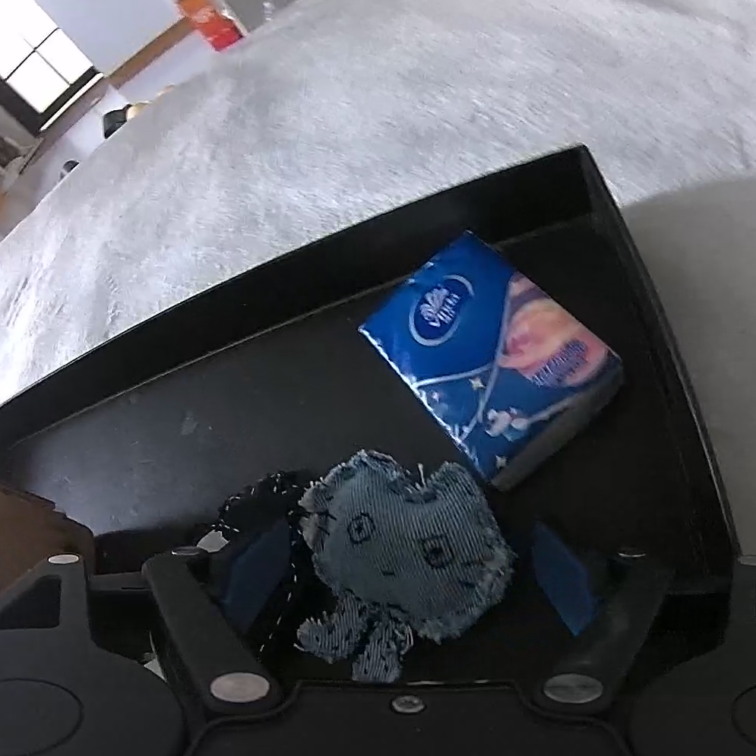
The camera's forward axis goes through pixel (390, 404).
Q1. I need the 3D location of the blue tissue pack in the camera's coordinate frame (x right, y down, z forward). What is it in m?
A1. (0.026, -0.006, 0.147)

